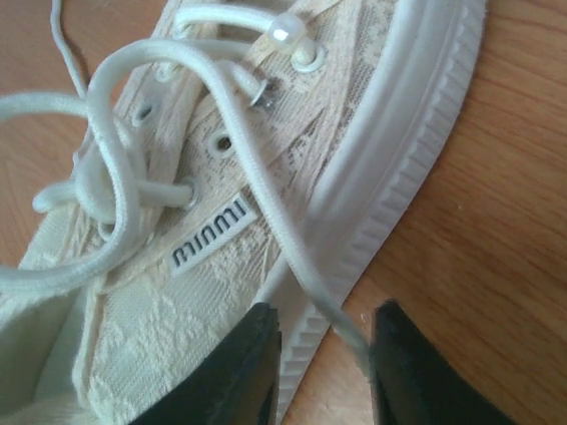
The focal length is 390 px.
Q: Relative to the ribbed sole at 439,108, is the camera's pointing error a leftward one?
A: yes
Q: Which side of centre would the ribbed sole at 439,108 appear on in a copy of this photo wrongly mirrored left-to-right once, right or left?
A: left
